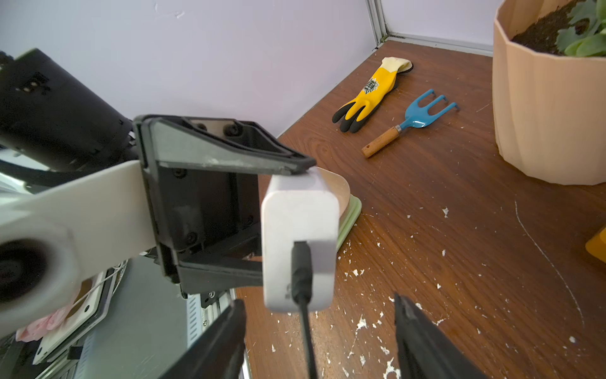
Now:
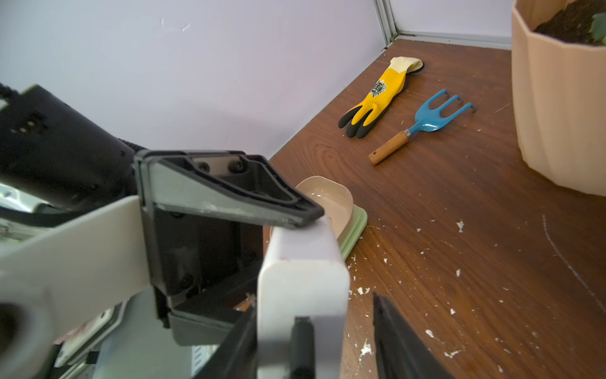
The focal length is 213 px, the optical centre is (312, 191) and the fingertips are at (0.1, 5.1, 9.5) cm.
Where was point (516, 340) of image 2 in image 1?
[492, 306]
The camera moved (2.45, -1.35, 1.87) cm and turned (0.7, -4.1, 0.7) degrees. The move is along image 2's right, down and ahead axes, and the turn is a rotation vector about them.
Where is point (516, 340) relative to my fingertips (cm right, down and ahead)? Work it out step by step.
Same point in image 1: (492, 306)
Lens distortion: small
With the camera's turn undone = (492, 306) rotated by (-0.7, 4.1, -0.7) degrees = (523, 315)
Parallax in y = 315 - 340 = -25 px
Pixels from centre = 315 - 191 = 124 px
Depth = (focal length * move down - pixels from centre * move ahead) / parallax = (213 * (-1.35) - 124 * 1.87) / (-25) = (-287.55 - 231.88) / (-25) = -519.43 / (-25) = 20.8 cm
Right of the camera: about 20.0 cm
Down from the camera: about 13.7 cm
From the fingertips = (right, down, depth) - fingertips = (20.0, 13.7, 20.8) - (0.1, 5.1, 9.5) = (19.9, 8.6, 11.3) cm
Between the fingers? no
